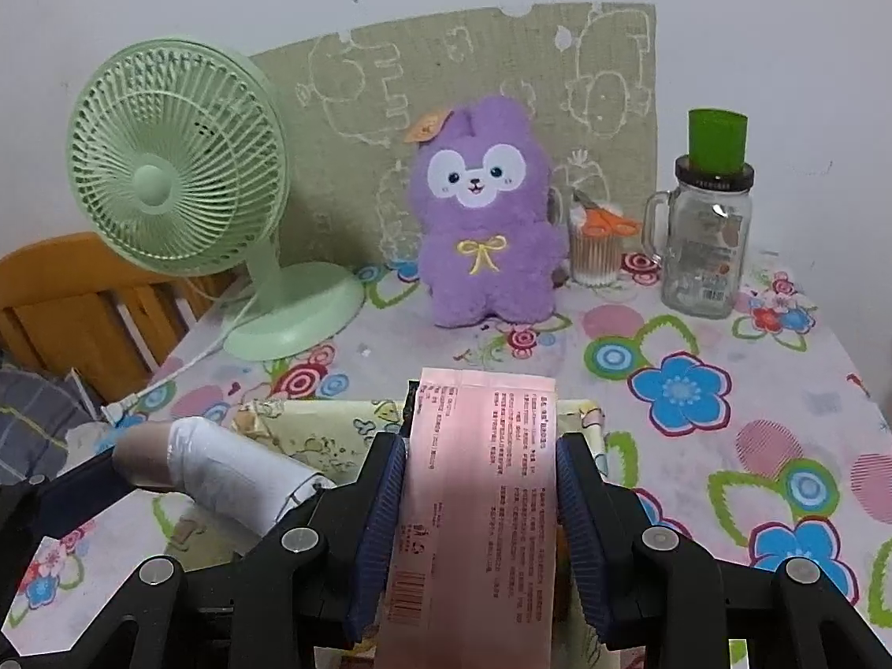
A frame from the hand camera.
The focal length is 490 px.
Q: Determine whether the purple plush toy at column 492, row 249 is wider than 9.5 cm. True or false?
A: true
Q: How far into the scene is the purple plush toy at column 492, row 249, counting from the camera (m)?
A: 0.426 m
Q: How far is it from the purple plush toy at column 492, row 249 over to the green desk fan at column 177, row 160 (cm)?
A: 27.7 cm
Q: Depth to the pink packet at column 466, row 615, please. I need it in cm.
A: 9.7 cm
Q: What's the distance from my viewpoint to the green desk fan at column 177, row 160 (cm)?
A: 29.9 cm
